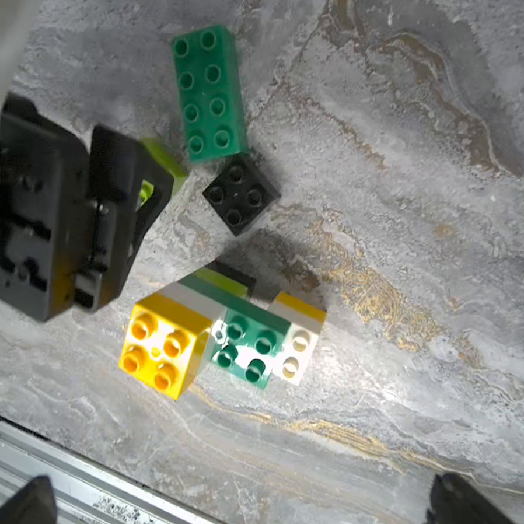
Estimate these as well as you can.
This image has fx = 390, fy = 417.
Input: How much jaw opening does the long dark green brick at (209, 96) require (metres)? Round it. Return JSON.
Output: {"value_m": 0.04}
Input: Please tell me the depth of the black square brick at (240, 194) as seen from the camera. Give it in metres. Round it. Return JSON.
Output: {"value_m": 0.23}
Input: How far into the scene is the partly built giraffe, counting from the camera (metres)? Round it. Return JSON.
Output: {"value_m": 0.20}
